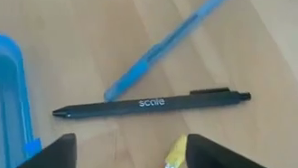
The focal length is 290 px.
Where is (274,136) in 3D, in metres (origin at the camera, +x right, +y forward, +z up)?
(0.090, 0.226, -0.039)

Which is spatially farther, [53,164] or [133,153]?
[133,153]

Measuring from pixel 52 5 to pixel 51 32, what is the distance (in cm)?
2.9

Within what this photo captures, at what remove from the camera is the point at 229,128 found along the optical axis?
0.740 feet

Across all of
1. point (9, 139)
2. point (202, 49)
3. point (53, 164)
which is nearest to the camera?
point (53, 164)

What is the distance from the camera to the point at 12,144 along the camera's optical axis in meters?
0.20

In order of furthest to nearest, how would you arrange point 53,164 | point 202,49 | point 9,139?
1. point 202,49
2. point 9,139
3. point 53,164

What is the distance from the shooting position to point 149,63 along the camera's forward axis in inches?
9.46

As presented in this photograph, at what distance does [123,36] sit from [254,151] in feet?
0.44

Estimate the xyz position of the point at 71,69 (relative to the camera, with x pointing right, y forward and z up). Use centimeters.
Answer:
(-6.3, 23.3, 1.2)

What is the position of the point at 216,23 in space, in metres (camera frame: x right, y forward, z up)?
(0.056, 0.265, 0.051)

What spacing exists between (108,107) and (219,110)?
3.32 inches

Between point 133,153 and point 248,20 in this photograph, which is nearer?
point 133,153

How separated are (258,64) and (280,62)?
1.7 centimetres

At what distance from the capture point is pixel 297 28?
0.887 ft

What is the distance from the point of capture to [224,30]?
263mm

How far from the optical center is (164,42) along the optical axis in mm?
250

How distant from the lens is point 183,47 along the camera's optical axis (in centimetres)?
25.2

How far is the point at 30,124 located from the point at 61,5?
112 mm

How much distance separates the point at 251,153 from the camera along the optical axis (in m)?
0.22

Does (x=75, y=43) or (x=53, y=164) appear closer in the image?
(x=53, y=164)

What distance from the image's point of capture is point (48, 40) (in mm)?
242

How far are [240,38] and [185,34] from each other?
0.150ft
